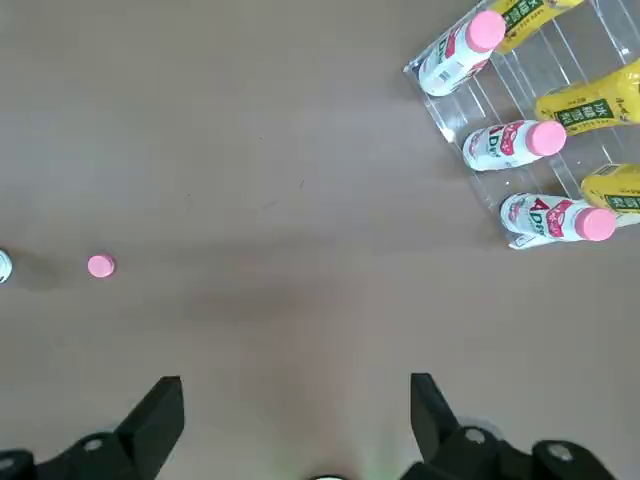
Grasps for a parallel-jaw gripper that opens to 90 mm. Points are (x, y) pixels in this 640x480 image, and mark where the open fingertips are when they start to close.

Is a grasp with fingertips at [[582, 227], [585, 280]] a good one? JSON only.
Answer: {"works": false, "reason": "finger_hits_object"}

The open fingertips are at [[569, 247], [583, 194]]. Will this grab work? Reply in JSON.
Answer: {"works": true}

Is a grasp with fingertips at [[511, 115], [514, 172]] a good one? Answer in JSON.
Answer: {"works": false, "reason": "slips"}

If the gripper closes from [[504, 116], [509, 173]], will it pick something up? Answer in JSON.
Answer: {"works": false, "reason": "misses"}

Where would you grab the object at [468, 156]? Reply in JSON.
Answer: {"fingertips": [[524, 112], [530, 169]]}

